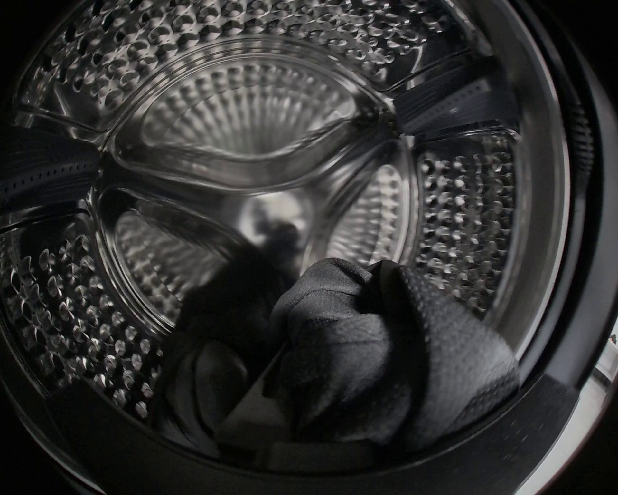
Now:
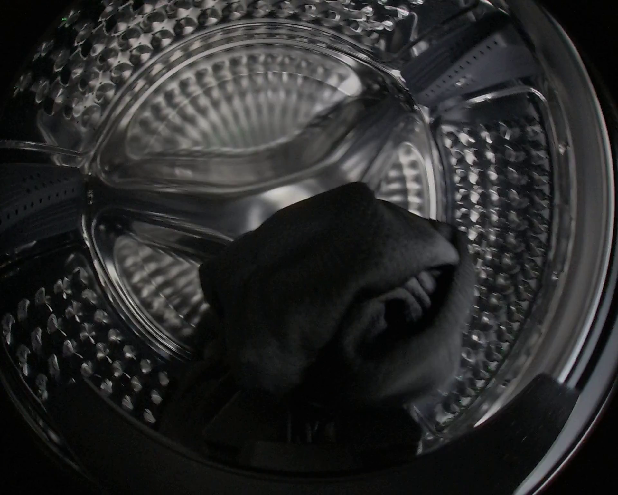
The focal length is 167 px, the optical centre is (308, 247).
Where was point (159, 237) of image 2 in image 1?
[160, 218]
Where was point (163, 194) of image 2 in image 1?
[169, 181]
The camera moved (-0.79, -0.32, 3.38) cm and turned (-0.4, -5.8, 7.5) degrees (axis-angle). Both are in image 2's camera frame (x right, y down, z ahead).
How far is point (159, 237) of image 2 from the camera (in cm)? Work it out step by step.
Match in image 1: (160, 218)
Lens distortion: too large to triangulate
Depth by eye ≈ 13.1 cm
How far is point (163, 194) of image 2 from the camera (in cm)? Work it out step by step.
Match in image 1: (169, 181)
Lens distortion: too large to triangulate
Depth by eye ≈ 12.1 cm
